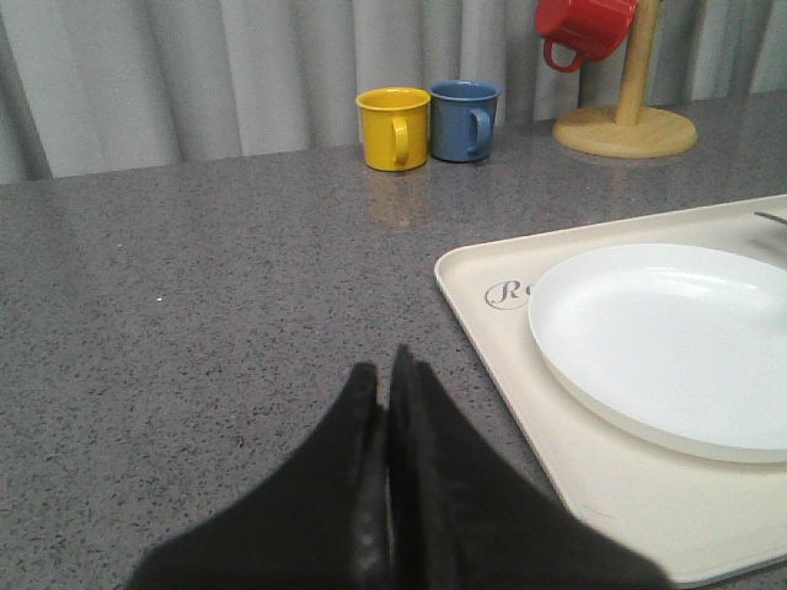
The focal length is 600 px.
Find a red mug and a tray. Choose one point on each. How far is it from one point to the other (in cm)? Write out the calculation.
Red mug: pixel (592, 27), depth ≈ 57.4 cm
Tray: pixel (706, 516), depth ≈ 25.9 cm
Difference in the image plane ≈ 33.8 cm
Depth difference = 57.4 - 25.9 = 31.5 cm
Straight-line distance = √(difference in the image plane² + depth difference²) = √(33.8² + 31.5²) = 46.2 cm
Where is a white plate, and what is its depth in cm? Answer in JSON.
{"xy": [662, 334], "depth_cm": 36.4}
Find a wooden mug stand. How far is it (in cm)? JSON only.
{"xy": [630, 129], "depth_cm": 65.9}
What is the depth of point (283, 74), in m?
0.641
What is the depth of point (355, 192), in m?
0.579
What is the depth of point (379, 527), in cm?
7.3
